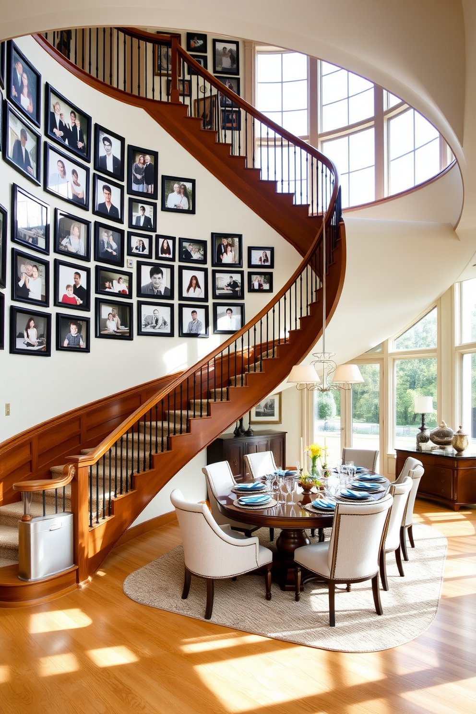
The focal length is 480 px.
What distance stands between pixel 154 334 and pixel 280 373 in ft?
6.22

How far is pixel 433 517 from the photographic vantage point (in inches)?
253

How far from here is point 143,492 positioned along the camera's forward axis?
16.3 ft

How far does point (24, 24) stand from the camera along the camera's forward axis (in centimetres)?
255

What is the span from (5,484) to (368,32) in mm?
4694

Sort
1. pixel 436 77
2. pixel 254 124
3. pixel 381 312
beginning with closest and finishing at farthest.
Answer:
1. pixel 436 77
2. pixel 381 312
3. pixel 254 124

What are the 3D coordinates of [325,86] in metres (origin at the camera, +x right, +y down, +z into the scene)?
(1.66, -5.14, 9.09)

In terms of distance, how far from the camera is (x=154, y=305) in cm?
664

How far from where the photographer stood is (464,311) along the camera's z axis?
7582mm

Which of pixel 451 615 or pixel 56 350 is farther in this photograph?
pixel 56 350

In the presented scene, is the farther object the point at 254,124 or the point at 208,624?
the point at 254,124

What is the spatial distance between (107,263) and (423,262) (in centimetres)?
420

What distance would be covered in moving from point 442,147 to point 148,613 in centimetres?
738

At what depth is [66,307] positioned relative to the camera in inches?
217

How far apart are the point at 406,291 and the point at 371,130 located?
3610 millimetres

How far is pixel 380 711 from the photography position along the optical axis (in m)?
2.57

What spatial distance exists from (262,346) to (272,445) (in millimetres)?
1707

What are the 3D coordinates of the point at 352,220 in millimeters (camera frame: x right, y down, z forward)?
(1458, -1726, 6062)

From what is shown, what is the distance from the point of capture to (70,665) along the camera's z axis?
119 inches

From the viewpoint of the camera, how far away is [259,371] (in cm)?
626

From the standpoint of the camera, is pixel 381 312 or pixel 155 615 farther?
pixel 381 312

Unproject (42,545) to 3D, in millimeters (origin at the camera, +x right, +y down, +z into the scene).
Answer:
(-1602, 1550, 3924)

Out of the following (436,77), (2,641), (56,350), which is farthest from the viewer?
(56,350)
